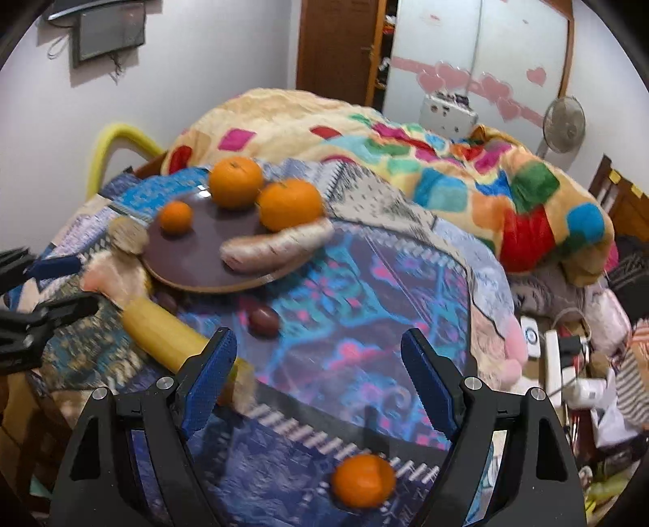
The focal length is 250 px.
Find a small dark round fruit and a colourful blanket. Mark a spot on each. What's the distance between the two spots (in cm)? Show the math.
Small dark round fruit: at (264, 321), depth ≈ 16.9 cm
Colourful blanket: at (487, 183), depth ≈ 55.9 cm
Offset in the image plane ≈ 58.6 cm
Depth offset = 55.9 − 16.9 = 39.0 cm
Total distance = √(offset in the image plane² + depth offset²) = √(58.6² + 39.0²) = 70.4 cm
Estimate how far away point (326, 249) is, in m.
0.25
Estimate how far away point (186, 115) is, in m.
1.23
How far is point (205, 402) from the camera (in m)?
0.07
